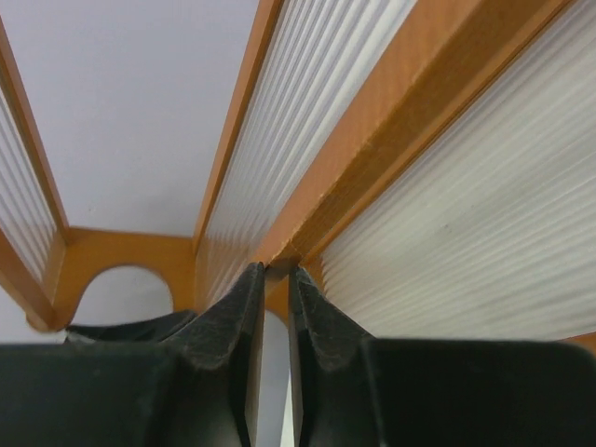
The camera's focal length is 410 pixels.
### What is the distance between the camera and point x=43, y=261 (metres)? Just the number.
0.346

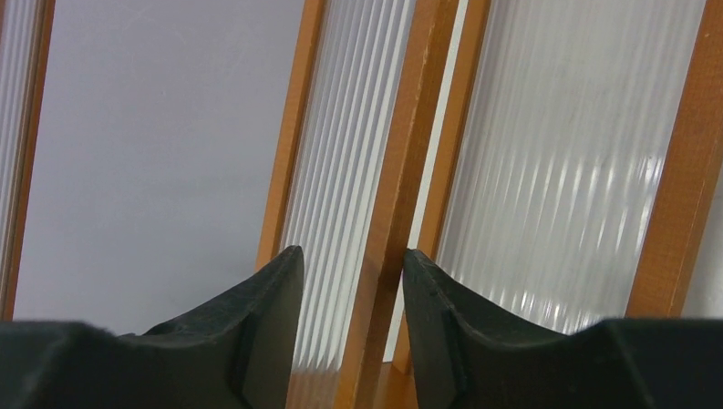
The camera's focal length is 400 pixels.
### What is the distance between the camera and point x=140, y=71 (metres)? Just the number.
0.415

